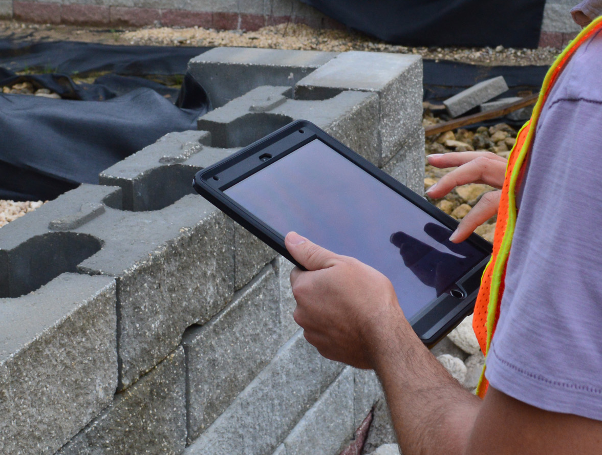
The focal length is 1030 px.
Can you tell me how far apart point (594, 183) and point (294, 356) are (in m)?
2.59

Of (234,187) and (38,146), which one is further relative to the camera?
(38,146)

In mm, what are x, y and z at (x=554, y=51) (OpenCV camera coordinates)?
(2236, -1547, 8873)

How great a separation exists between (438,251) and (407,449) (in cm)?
57

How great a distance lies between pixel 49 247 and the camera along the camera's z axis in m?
2.69

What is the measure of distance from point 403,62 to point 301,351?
1320 millimetres

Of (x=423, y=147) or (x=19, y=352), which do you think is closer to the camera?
(x=19, y=352)

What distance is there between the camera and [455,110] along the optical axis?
7311 mm

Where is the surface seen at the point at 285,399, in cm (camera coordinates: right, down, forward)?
(-5, 55, 341)

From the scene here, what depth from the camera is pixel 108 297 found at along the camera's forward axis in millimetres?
2384

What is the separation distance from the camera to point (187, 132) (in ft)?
11.2

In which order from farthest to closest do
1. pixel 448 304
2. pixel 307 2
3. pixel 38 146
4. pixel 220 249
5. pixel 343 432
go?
pixel 307 2 > pixel 38 146 > pixel 343 432 > pixel 220 249 > pixel 448 304

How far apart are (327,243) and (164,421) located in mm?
1283

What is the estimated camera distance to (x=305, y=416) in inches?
141

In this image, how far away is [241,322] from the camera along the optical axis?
3.07m

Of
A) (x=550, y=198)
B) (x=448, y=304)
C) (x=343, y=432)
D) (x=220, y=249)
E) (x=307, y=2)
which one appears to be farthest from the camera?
(x=307, y=2)

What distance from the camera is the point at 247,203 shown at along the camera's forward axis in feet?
5.23

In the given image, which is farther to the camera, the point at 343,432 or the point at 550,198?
the point at 343,432

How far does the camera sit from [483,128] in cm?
718

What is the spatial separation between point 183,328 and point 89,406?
0.44 m

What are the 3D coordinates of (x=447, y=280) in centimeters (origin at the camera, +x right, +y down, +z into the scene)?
(23, 8, 161)

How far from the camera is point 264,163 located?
1706mm

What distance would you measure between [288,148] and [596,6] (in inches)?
26.5
